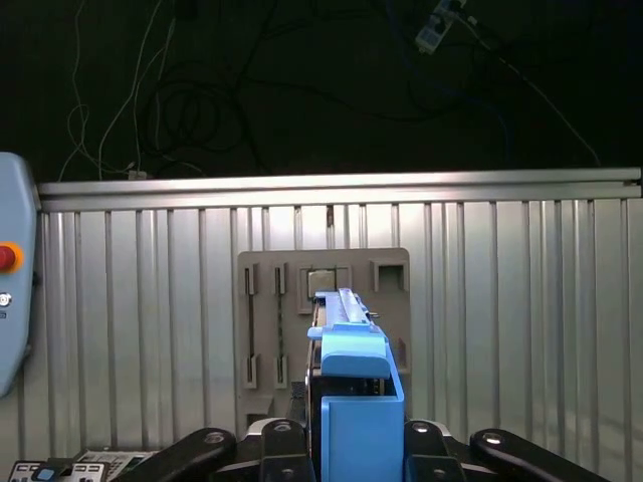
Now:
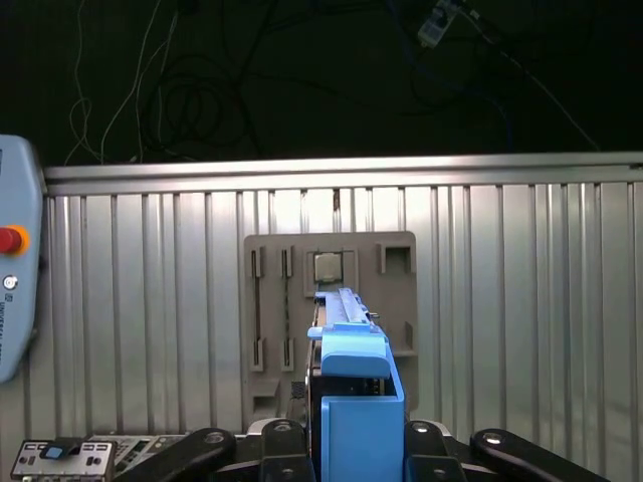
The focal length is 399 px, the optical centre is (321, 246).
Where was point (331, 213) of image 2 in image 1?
[324, 229]
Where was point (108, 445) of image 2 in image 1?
[100, 466]
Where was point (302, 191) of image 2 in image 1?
[296, 207]
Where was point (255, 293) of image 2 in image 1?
[249, 310]
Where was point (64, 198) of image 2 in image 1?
[59, 214]
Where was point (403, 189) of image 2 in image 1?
[397, 205]
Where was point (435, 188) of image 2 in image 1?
[429, 204]
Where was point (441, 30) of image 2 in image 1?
[439, 36]
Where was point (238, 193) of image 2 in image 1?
[232, 209]
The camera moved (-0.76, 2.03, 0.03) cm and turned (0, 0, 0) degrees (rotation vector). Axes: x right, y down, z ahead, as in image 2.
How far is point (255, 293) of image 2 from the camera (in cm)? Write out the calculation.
In image 1: (249, 310)
Lens distortion: small
With the camera's turn undone = (249, 310) rotated by (0, 0, 0) degrees = (249, 310)
Disparity in y = 310 - 293 = 17 px
Pixels from centre = 310 - 246 = 64 px
Depth = (focal length * move down - pixels from centre * move ahead) / disparity = (399 * 2.03 - 64 * 0.03) / 17 = (809.97 - 1.92) / 17 = 808.05 / 17 = 47.5 cm
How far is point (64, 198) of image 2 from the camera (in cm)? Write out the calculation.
In image 1: (59, 214)
Lens distortion: small
With the camera's turn undone = (59, 214) rotated by (0, 0, 0) degrees = (59, 214)
Disparity in y = 214 - 198 = 16 px
Pixels from centre = 214 - 246 = -32 px
Depth = (focal length * move down - pixels from centre * move ahead) / disparity = (399 * 2.03 - (-32) * 0.03) / 16 = (809.97 - (-0.96)) / 16 = 810.93 / 16 = 50.7 cm
